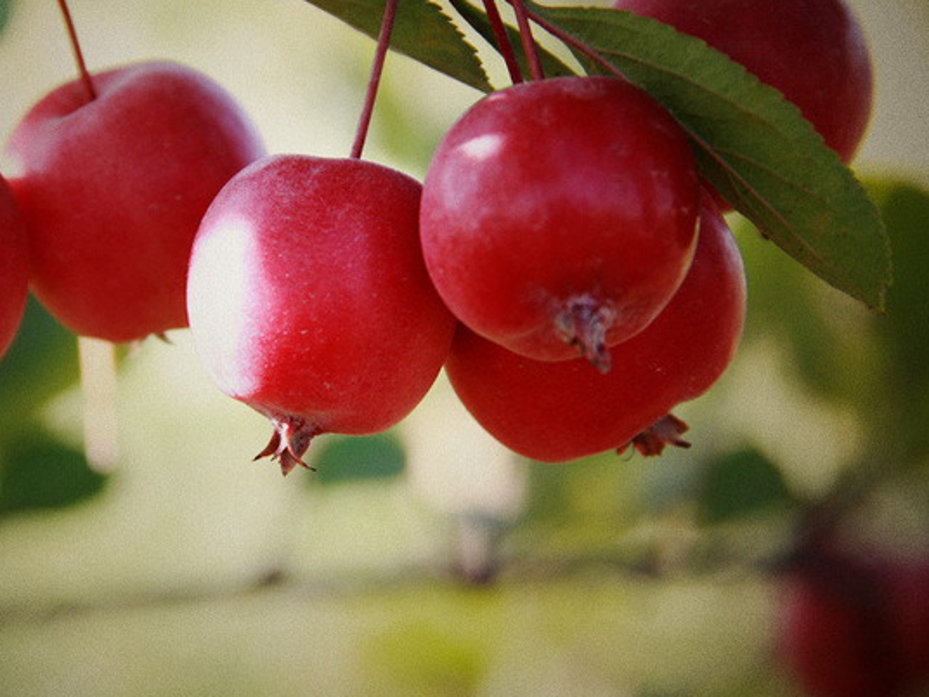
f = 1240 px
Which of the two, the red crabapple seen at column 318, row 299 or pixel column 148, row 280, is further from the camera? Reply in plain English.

That's pixel column 148, row 280.

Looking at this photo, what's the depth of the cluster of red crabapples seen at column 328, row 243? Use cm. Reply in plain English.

Depth: 10.4 centimetres.

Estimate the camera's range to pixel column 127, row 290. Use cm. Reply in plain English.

It's 13.3 centimetres away.

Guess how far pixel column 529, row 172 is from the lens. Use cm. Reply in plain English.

9.5 centimetres from the camera.

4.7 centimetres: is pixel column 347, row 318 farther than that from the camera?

yes

